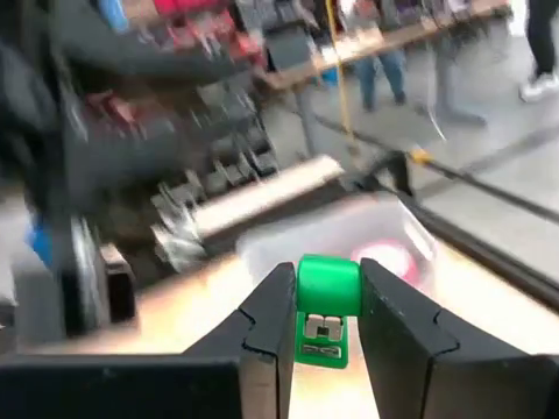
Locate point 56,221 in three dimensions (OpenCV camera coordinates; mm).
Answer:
(-78, 4, 133)

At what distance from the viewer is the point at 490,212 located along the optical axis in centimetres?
184.1

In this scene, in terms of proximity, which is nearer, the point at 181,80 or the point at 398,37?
the point at 181,80

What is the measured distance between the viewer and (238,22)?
2.036 metres

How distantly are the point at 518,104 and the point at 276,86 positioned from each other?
77.83 inches

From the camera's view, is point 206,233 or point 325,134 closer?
point 206,233

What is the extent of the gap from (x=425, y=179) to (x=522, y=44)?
295.9 centimetres

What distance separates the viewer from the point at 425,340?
0.202ft

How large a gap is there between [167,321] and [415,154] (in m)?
2.420

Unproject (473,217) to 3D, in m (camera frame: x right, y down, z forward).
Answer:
(0.959, 0.038, 1.843)

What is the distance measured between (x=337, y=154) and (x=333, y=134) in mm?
465

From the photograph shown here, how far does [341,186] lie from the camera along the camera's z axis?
2.105 feet

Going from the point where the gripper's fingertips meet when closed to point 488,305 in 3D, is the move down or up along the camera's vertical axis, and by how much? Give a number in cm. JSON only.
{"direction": "down", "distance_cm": 7.8}

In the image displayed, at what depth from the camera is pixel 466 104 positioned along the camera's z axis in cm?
308.5

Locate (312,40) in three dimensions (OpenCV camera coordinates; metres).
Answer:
(0.196, -0.999, 2.227)

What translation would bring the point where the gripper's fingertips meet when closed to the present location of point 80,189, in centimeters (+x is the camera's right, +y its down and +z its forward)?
(-8.3, -2.7, 2.6)

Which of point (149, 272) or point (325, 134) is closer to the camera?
point (149, 272)

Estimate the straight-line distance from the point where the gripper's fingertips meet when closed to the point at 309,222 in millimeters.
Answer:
346

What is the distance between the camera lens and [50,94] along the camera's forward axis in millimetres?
146

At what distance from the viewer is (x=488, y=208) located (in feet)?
6.115

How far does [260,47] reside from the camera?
2.090 metres

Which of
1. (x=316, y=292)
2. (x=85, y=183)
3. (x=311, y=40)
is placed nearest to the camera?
(x=316, y=292)

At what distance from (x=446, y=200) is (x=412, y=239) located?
1780 millimetres

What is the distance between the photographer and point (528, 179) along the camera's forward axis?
1.980 m

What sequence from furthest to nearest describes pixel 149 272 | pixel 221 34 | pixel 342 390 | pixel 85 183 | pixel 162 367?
pixel 221 34 → pixel 149 272 → pixel 342 390 → pixel 85 183 → pixel 162 367

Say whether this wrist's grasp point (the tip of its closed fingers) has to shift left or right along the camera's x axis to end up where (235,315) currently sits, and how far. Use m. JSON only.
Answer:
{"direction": "left", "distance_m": 0.021}

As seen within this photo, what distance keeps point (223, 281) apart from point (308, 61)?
185.9 cm
